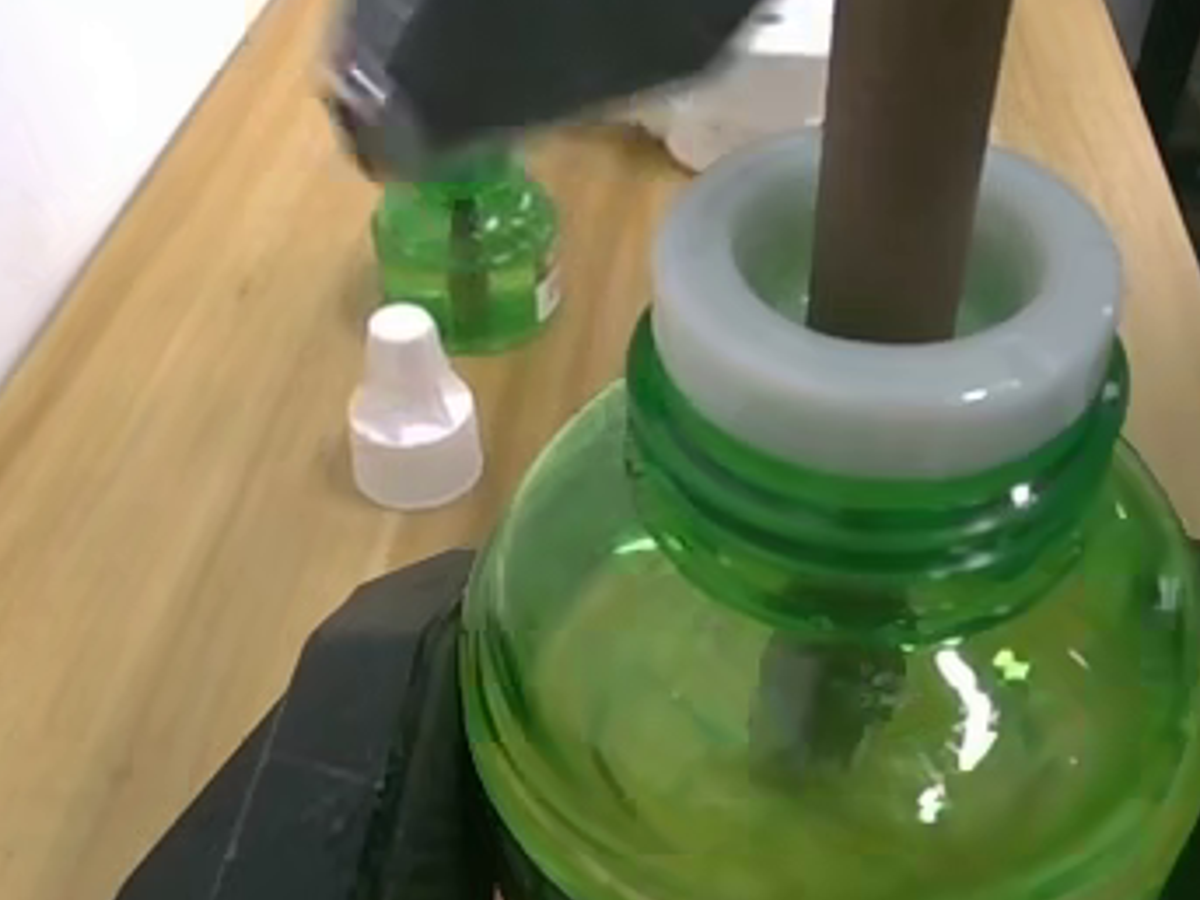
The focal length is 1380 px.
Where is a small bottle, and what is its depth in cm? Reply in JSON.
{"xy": [834, 775], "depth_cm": 6.6}
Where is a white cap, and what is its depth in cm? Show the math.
Location: (414, 404)
Edges: (414, 306), (414, 509)
Size in the image = 509 - 306 = 203 px
True size ~ 4.4 cm
Depth = focal length * true size / size in the image = 1380 * 4.4 / 203 = 29.9 cm
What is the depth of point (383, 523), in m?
0.289
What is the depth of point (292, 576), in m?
0.277
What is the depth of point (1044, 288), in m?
0.064
